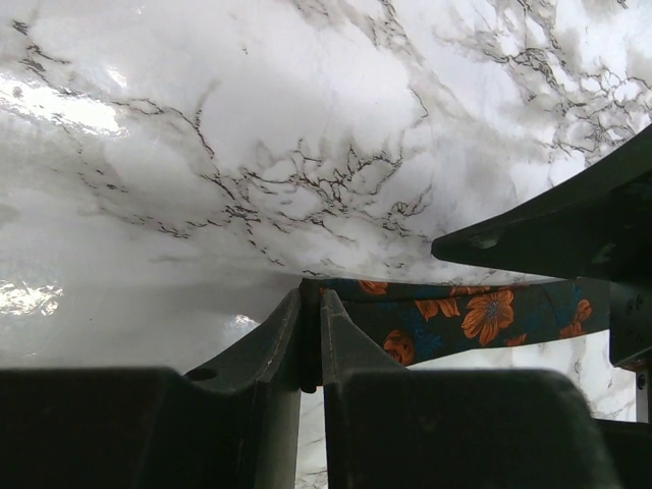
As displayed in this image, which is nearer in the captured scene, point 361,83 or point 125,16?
point 125,16

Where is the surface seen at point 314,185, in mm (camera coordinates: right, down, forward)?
(-6, -27, 170)

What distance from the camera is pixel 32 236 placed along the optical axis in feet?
0.406

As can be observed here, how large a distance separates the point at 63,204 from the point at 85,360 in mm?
54

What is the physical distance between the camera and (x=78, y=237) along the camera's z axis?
0.426ft

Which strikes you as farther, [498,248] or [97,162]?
[498,248]

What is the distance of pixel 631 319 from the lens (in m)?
0.153

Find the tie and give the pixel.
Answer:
(479, 311)

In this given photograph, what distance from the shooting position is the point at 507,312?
239 mm

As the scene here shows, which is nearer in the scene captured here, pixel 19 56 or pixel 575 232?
pixel 19 56

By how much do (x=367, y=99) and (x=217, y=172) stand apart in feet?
0.245

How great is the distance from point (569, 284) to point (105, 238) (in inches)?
10.88

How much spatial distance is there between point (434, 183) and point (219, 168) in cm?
11.0

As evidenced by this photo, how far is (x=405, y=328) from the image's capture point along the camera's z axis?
0.195 m

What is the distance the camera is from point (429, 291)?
0.210 metres

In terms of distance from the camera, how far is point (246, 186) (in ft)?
0.510

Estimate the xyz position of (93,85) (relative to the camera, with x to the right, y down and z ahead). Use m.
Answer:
(-0.074, -0.052, 0.125)

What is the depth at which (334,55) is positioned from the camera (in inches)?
6.48
